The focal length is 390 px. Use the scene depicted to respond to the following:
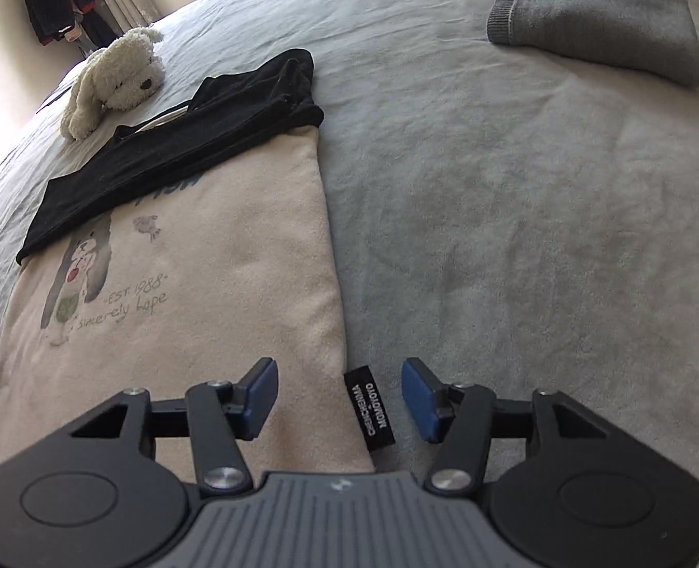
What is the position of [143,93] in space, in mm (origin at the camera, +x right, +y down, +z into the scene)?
(-321, -296, 487)

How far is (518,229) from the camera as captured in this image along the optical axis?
0.175 meters

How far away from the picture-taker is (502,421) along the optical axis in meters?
0.084

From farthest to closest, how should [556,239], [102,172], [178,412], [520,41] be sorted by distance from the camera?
[102,172] → [520,41] → [556,239] → [178,412]

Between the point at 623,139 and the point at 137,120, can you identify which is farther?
the point at 137,120

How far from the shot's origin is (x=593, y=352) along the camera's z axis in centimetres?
13.4

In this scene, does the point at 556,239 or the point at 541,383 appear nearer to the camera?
the point at 541,383

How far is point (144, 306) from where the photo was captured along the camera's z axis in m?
0.225

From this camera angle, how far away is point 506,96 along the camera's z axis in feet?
0.770

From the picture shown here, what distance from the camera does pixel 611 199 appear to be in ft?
0.543

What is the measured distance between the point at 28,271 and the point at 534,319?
1.512 ft

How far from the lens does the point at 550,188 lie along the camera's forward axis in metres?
0.181

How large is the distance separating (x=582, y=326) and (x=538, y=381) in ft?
0.102

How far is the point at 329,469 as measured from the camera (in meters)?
0.138

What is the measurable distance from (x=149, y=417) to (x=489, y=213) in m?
0.174

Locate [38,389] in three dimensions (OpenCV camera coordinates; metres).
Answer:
(-0.238, 0.083, 0.217)

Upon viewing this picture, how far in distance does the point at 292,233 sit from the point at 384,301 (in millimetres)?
68

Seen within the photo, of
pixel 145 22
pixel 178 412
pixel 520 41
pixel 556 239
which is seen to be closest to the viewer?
pixel 178 412

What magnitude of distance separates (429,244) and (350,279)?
0.043 meters

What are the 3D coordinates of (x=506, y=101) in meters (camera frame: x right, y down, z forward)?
(0.110, -0.126, 0.232)

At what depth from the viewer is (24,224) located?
0.416 meters

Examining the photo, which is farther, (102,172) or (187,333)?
(102,172)

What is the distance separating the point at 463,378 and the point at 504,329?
27 mm
